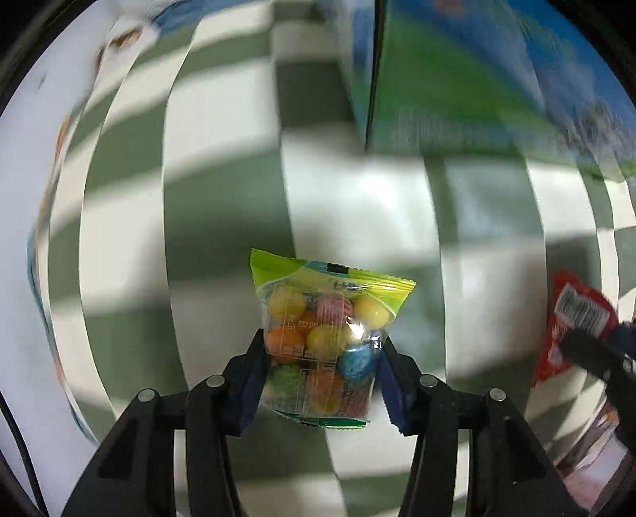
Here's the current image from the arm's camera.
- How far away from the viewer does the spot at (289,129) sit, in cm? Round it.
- Roughly 12 centimetres from the viewpoint.
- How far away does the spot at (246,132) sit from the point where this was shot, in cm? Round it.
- Roughly 12 centimetres.
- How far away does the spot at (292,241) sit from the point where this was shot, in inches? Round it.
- About 5 inches from the camera.
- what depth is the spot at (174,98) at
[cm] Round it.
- The camera is 12 centimetres from the spot at (174,98).
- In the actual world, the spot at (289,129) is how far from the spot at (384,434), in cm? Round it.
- Around 19 centimetres.
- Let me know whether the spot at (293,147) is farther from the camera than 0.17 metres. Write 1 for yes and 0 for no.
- 0
